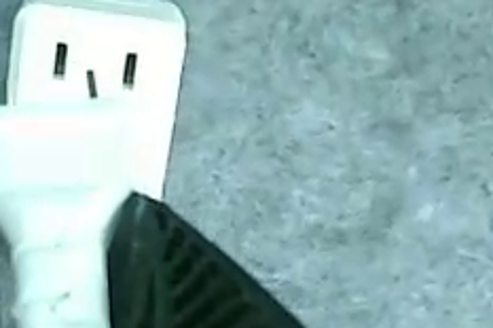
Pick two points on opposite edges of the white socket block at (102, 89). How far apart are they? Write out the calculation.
Physical span ≈ 3.0 cm
Opposite edges: (7, 75), (176, 100)
Apparent span = √((176 − 7)² + (100 − 75)²) = 171 px
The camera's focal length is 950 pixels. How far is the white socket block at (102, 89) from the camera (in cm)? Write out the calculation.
Depth = focal length × physical span ÷ apparent span = 950 × 3.0 ÷ 171 = 16.7 cm
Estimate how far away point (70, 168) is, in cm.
12.7
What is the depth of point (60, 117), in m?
0.130
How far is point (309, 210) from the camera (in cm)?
19.2
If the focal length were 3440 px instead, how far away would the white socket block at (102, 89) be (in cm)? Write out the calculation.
Depth = focal length × physical span ÷ apparent span = 3440 × 3.0 ÷ 171 = 60.4 cm
